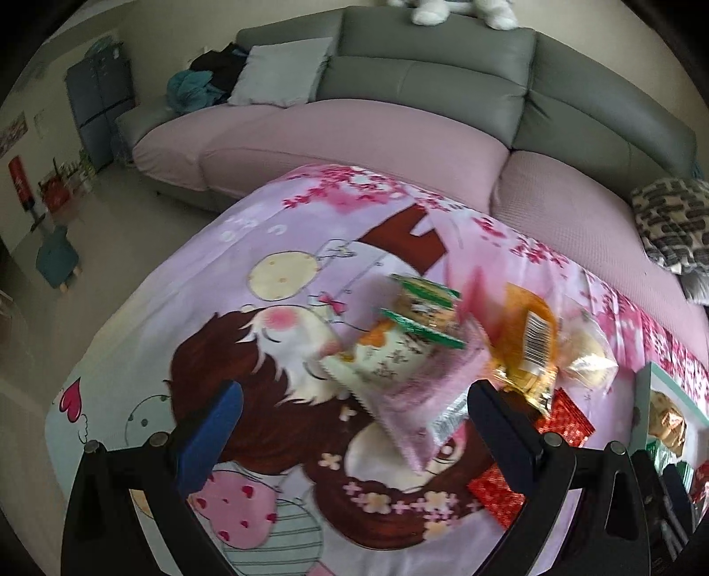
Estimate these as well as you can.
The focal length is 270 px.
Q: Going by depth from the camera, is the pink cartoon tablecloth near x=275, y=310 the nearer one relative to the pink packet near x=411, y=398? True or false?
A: False.
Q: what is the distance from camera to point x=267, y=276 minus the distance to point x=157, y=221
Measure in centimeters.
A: Around -90.0 cm.
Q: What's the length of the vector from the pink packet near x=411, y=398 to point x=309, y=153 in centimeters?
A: Around 50.7 cm.
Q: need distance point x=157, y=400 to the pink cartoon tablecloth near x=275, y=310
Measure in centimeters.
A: Around 13.0 cm.
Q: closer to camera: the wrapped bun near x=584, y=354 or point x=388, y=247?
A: The wrapped bun near x=584, y=354.
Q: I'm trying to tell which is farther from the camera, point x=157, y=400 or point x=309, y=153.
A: Point x=309, y=153.
